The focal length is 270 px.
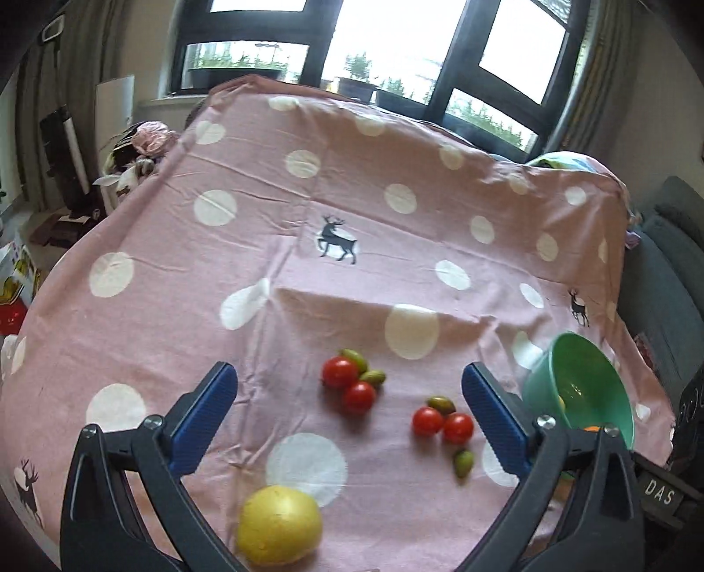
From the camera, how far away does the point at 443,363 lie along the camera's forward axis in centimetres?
28.8

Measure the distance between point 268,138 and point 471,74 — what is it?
1048 mm

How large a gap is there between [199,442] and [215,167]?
0.436 m

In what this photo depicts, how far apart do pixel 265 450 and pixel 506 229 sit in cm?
62.6

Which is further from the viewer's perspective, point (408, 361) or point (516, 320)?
point (516, 320)

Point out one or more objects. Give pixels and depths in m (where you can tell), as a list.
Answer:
- tomatoes (338, 372): 0.231 m
- bowl (540, 383): 0.229 m
- grey sofa (672, 272)
- lemon (279, 523)
- pink cloth (308, 198): 0.440 m

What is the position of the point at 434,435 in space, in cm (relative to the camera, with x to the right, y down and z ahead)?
(7.8, 14.2, 22.4)

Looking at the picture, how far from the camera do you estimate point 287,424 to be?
0.201m

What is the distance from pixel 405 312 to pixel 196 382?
9.10 inches

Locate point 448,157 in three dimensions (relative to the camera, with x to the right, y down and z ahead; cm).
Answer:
(21.8, -29.7, 53.7)

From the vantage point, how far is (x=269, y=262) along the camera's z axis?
333 millimetres

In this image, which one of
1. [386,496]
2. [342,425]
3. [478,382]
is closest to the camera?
[478,382]

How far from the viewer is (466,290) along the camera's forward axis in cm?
41.1

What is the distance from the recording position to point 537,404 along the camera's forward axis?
221mm

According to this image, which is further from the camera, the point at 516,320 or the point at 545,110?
the point at 545,110

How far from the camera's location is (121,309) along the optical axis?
0.218 meters

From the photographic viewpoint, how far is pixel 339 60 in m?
0.881

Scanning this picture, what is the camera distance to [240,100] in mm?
446
